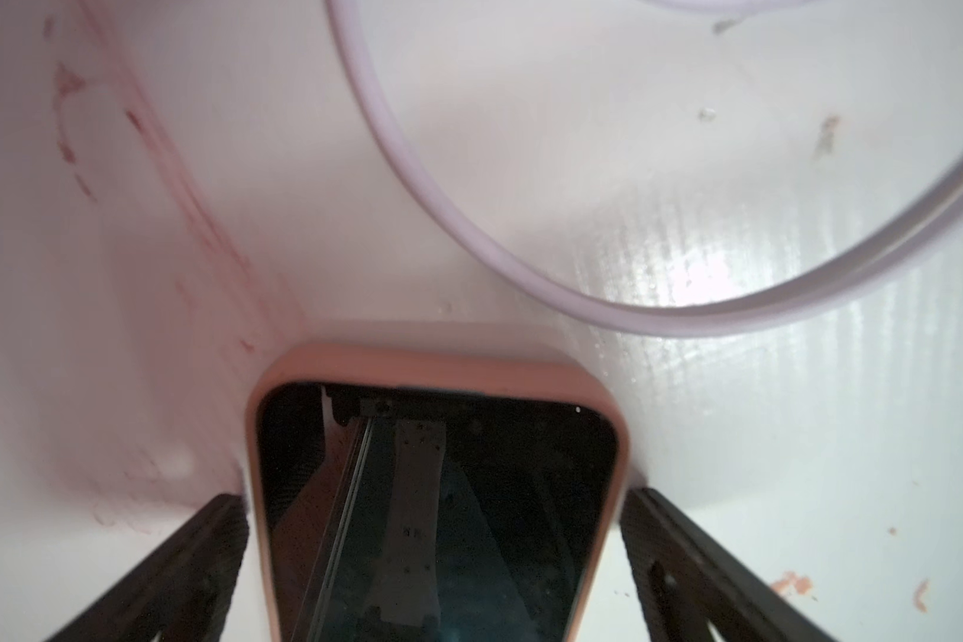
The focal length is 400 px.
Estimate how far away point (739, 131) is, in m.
0.067
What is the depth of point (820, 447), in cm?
8.9
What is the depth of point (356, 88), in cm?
6.7
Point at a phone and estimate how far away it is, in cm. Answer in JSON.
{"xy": [440, 473], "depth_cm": 8.3}
